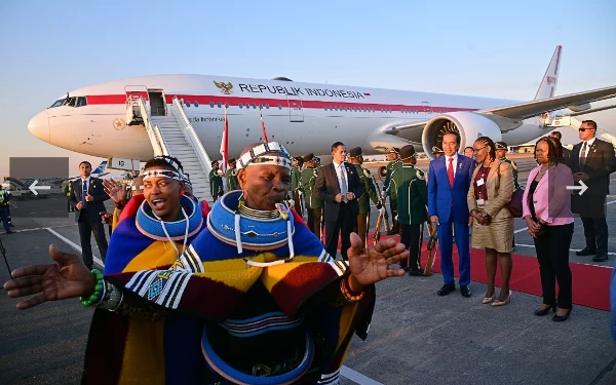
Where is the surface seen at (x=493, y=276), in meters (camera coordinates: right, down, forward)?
(2.04, 0.93, 4.55)

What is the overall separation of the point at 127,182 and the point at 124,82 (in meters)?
6.82

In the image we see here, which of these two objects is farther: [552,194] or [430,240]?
[430,240]

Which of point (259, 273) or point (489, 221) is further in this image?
point (489, 221)

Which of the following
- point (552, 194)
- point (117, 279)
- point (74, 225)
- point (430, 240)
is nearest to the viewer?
point (117, 279)

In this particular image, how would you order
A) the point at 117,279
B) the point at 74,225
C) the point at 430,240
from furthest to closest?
the point at 74,225, the point at 430,240, the point at 117,279

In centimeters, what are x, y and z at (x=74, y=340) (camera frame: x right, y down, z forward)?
(-223, 141, 396)

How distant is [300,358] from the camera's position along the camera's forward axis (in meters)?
1.79

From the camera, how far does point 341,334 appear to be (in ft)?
5.81

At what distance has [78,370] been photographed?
3.39 meters

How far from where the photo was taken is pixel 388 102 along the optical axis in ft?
61.6

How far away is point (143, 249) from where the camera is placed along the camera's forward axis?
2.52 metres

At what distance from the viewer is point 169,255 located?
251 cm

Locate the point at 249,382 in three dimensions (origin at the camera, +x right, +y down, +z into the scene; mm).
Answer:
(-232, 760, 1657)

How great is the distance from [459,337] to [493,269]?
1147 mm

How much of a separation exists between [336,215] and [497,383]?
3.53m

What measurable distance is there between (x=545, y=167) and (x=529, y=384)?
2.23 m

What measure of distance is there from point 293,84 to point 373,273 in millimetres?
15348

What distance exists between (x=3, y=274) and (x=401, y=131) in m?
15.3

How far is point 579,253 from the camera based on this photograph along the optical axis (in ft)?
21.2

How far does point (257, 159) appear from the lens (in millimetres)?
1924

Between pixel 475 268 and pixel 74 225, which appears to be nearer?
pixel 475 268

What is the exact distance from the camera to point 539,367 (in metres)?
3.13
